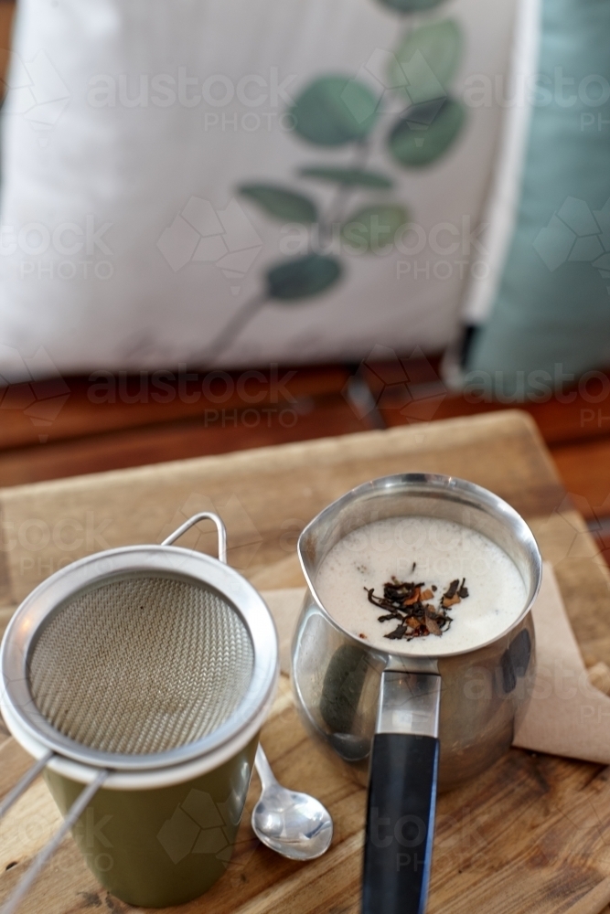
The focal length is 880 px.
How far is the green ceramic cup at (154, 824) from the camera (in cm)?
38.1
